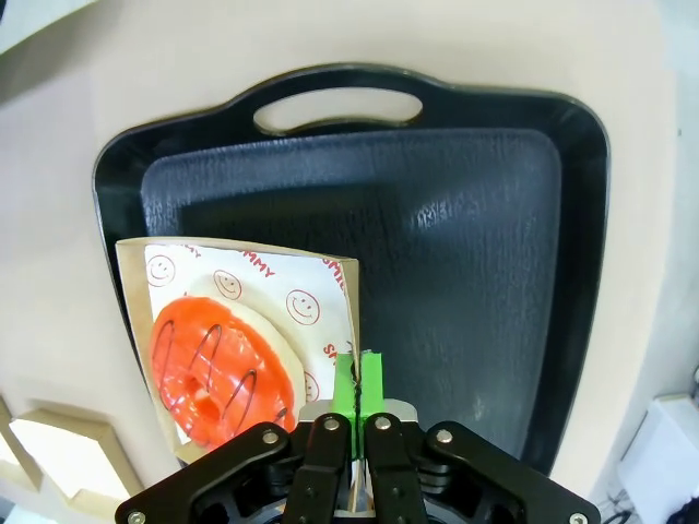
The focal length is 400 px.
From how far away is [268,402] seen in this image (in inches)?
6.31

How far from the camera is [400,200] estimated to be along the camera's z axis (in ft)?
0.697

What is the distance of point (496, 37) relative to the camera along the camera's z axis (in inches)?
7.12

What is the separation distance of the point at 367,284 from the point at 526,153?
119mm

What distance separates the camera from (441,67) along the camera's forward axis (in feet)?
0.621

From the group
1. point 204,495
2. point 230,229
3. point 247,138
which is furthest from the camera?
point 230,229

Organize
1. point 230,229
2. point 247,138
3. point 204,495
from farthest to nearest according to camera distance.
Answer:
point 230,229, point 247,138, point 204,495

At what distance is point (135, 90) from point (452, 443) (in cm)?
24.3

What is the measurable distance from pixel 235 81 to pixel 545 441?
319mm

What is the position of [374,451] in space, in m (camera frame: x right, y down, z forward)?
(0.006, 0.044, 0.089)

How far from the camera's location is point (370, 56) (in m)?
0.190

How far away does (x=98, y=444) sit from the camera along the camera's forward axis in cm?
27.1

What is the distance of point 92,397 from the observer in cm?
28.6

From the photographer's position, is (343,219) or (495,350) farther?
(495,350)

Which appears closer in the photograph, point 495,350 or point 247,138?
point 247,138

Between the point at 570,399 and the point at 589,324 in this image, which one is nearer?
the point at 589,324

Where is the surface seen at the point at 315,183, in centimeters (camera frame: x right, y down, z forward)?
(-1.9, -4.8, 21.1)

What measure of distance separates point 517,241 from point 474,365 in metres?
0.086

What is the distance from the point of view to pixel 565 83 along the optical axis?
18.6 cm

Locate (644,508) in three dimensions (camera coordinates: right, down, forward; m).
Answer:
(1.337, 1.074, 1.198)

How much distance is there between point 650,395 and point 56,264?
1.915 m

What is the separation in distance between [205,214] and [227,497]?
0.566 ft

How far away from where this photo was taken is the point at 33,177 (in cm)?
21.9
